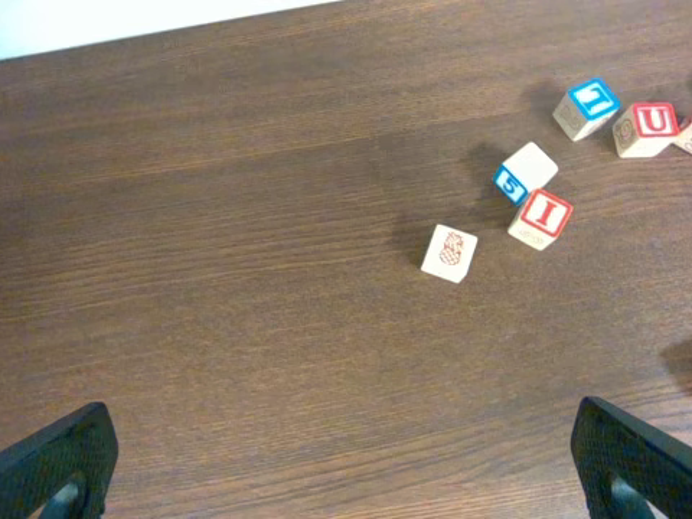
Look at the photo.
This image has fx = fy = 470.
- Work out how far the point at (x=392, y=473) is from the camera's viewpoint.
(1) 19.4cm
(2) 32.3cm
(3) 53.9cm
- 2
- Can you see whether the point at (x=212, y=35) or the point at (x=532, y=348) is farther from the camera?
(1) the point at (x=532, y=348)
(2) the point at (x=212, y=35)
- 2
- whether the point at (x=470, y=322) is farther from the viewer than the point at (x=312, y=103)
(1) No
(2) Yes
- 1
- How far do you reckon the point at (x=532, y=348) is from the point at (x=312, y=103)?
(1) 27.1cm
(2) 18.3cm
- 1
- distance from camera to the point at (x=28, y=384)?
(1) 63.5cm
(2) 35.3cm
- 2
- Compute the depth of the point at (x=639, y=157) in camera coordinates.
(1) 38.1cm
(2) 24.5cm
- 1
- If you measured straight from the point at (x=212, y=35) to the point at (x=28, y=384) with a ruler, what would you get?
(1) 33.7cm
(2) 129.1cm
(3) 65.9cm
(4) 252.8cm
- 1
